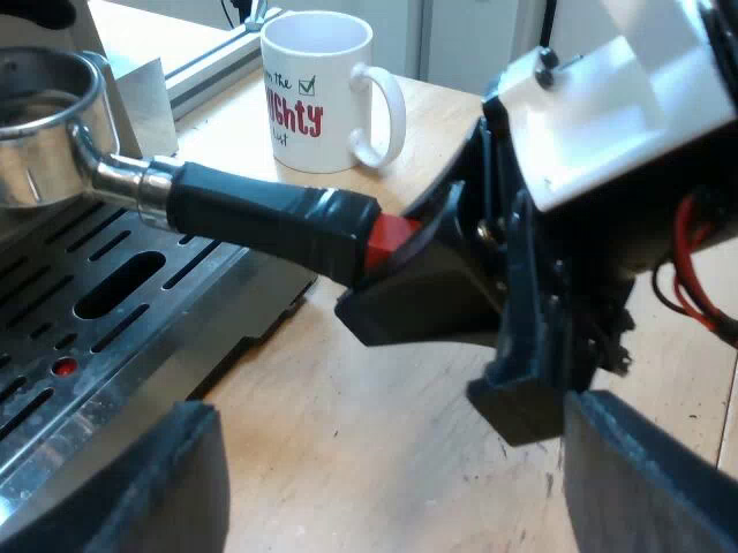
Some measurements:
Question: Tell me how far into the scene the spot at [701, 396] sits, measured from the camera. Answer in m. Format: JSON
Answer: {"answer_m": 0.387}

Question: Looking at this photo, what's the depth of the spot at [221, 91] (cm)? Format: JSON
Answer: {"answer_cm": 63.7}

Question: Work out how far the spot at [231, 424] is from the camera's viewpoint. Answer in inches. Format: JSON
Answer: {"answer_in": 14.3}

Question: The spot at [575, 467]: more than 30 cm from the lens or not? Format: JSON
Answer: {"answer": false}

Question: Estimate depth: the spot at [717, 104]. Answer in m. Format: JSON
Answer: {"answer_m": 0.150}

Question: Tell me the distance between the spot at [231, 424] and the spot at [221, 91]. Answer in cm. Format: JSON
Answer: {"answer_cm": 37.8}

